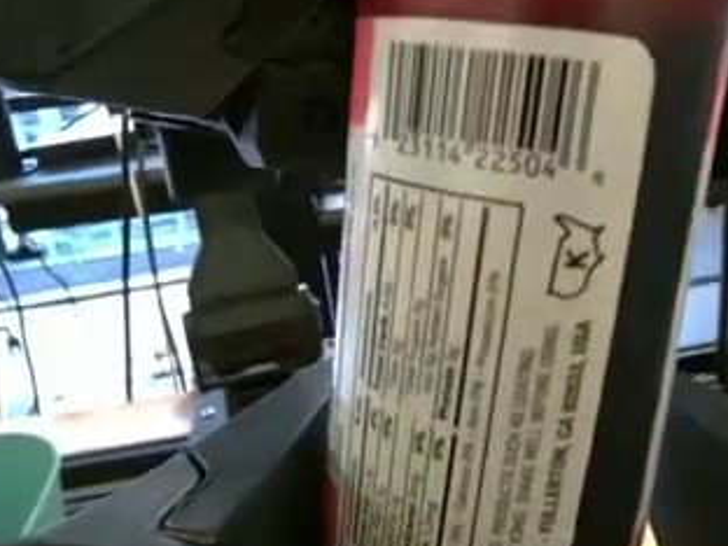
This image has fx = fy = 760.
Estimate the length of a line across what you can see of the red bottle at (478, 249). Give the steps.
True size ~ 3.0 cm
Opposite edges: (345, 240), (687, 265)
Size in pixels = sqrt((687 - 345)**2 + (265 - 240)**2) = 343 px
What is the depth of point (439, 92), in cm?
6.1
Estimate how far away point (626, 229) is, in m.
0.061
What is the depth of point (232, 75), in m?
0.089
